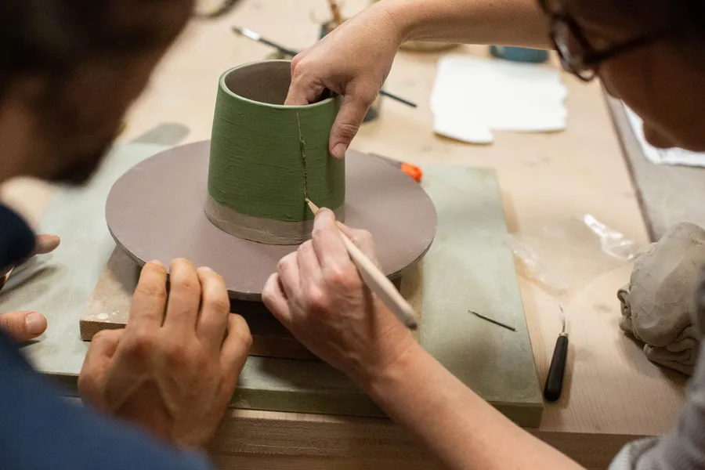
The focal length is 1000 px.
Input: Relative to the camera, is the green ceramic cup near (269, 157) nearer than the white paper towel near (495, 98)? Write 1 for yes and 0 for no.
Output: 1
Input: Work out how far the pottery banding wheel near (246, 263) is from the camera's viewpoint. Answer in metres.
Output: approx. 0.833 metres
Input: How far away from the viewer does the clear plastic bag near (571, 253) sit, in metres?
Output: approx. 1.004 metres
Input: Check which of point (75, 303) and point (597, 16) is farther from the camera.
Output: point (75, 303)
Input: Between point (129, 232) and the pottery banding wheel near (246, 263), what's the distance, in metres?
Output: approx. 0.105 metres
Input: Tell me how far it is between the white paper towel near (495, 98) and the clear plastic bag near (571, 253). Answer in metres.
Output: approx. 0.362 metres
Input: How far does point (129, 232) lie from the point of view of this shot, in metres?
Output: approx. 0.846 metres
